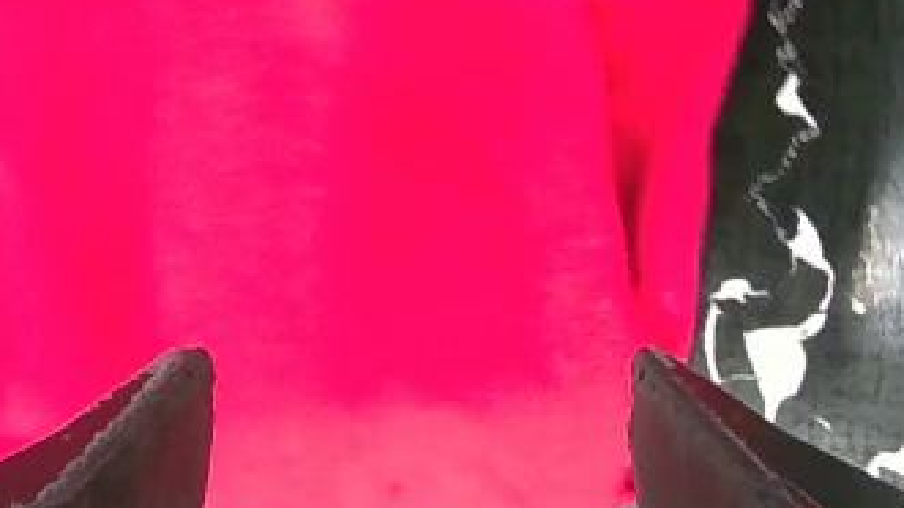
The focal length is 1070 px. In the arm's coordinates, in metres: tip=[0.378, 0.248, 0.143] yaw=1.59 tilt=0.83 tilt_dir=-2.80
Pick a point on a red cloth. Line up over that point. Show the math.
Red cloth: at (334, 102)
Spot straight below the gripper: (565, 285)
Error right in the image: about -0.053 m
Error up in the image: about 0.042 m
Image right, in the arm's axes = (cos(yaw), sin(yaw)) = (cos(1.59), sin(1.59)) = (-0.019, 1.000)
Image up, in the arm's axes = (-sin(yaw), cos(yaw)) = (-1.000, -0.019)
Move = error right * image right + error up * image up = -0.053 * (-0.019, 1.000) + 0.042 * (-1.000, -0.019) = (-0.041, -0.054) m
Target = tip + move = (0.378, 0.248) + (-0.041, -0.054) = (0.337, 0.194) m
Distance to move = sqrt((-0.041)^2 + (-0.054)^2) = 0.068 m
Lined up to begin with (within 0.02 m)? 0.068 >= 0.02, so no
